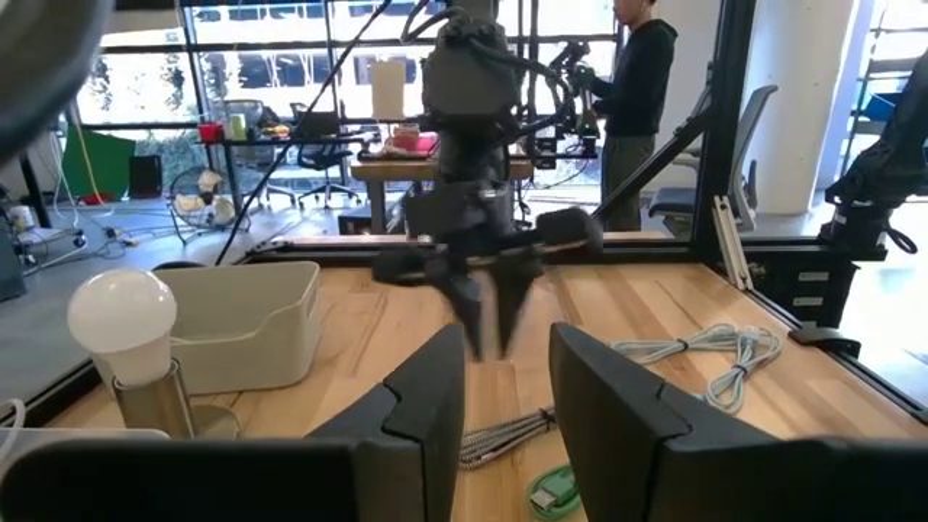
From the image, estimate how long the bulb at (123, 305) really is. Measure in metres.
Looks like 0.074 m.
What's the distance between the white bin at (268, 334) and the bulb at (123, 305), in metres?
0.136 m or so.
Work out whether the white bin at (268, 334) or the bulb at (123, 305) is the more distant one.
Probably the white bin.
